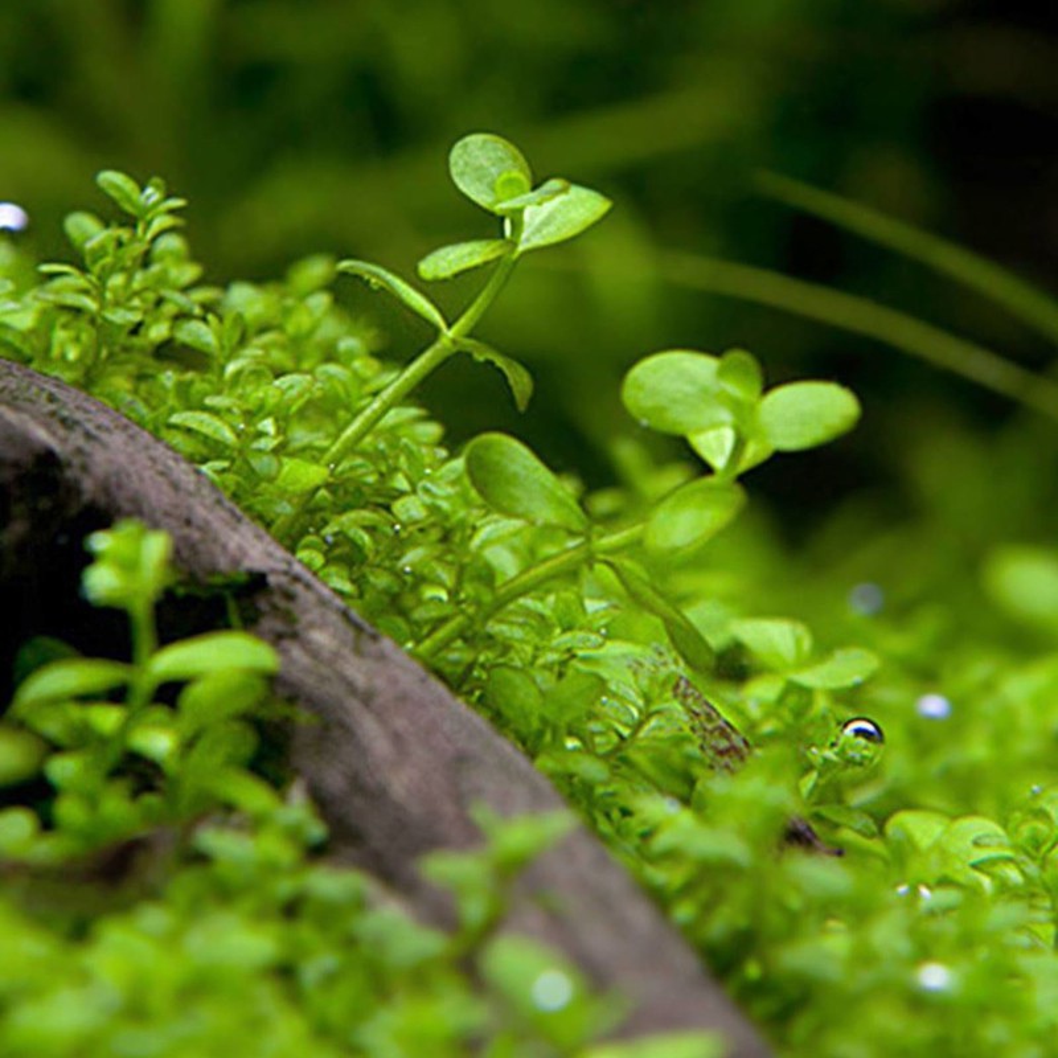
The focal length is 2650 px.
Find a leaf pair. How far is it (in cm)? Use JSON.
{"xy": [733, 407], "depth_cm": 16.8}
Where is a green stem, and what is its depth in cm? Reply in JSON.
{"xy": [400, 389], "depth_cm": 18.2}
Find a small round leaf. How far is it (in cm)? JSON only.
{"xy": [520, 483], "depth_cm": 17.0}
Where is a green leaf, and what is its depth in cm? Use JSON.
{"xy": [212, 656], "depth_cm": 14.7}
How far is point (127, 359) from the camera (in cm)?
19.9
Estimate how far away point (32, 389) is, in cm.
17.2
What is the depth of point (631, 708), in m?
0.182
